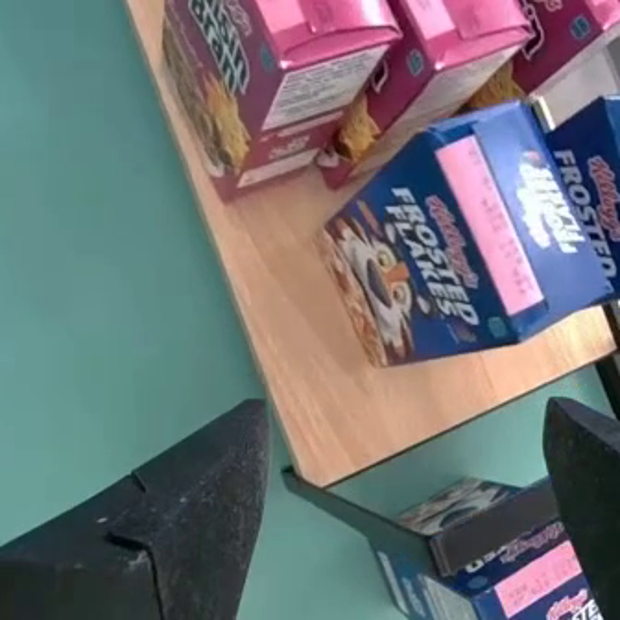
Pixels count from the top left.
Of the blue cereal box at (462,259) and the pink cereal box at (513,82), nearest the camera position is the blue cereal box.
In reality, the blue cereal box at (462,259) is 7 centimetres wide.
